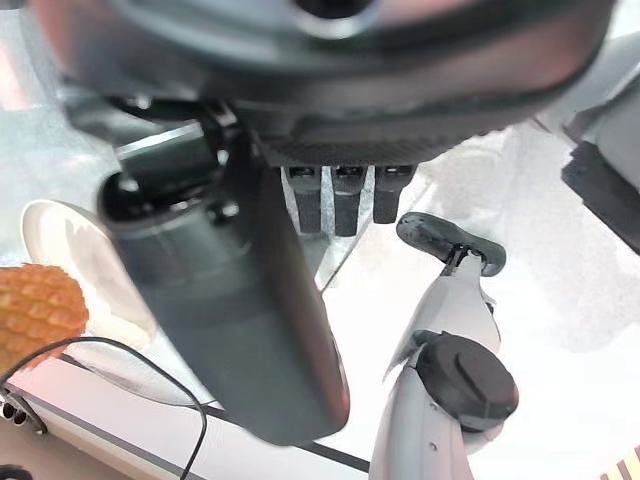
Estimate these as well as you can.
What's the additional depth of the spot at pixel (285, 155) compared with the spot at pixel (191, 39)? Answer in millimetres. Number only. 33
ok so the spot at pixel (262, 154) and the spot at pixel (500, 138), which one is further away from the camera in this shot spot at pixel (500, 138)
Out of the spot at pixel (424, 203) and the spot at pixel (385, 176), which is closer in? spot at pixel (385, 176)
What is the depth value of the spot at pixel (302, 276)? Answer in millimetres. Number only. 71
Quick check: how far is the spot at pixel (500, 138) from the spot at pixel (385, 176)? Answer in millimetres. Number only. 476
